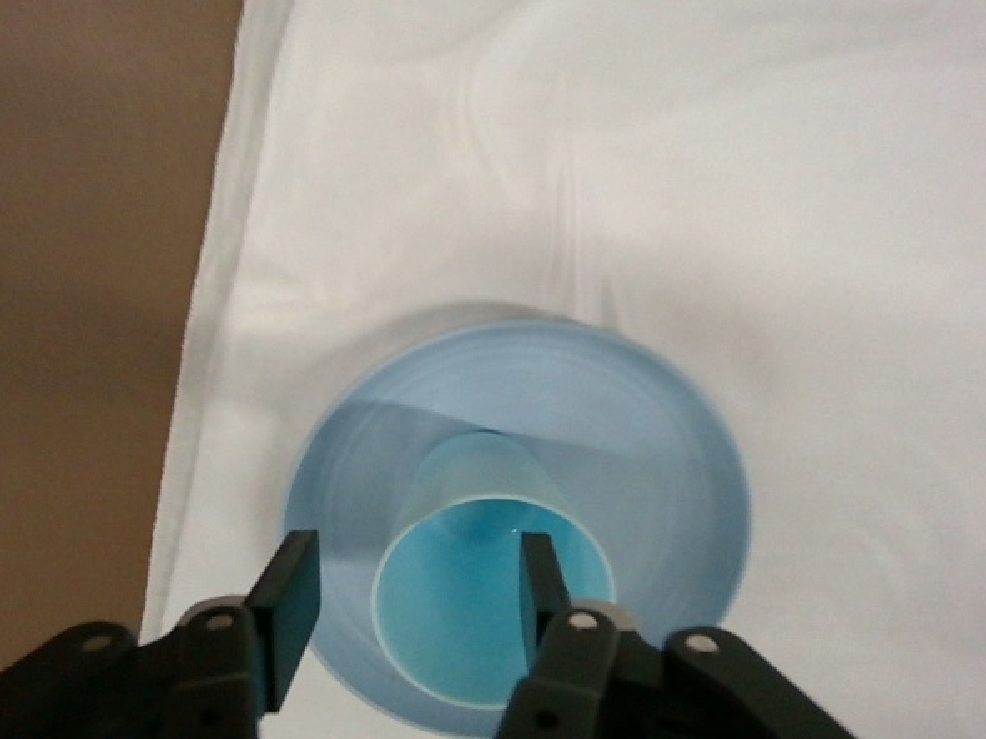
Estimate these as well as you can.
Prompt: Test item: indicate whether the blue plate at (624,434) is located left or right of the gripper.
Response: right

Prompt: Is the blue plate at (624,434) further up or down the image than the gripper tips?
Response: up

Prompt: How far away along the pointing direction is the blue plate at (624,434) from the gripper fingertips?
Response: 11.7 cm

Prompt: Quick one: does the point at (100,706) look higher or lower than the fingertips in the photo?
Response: lower

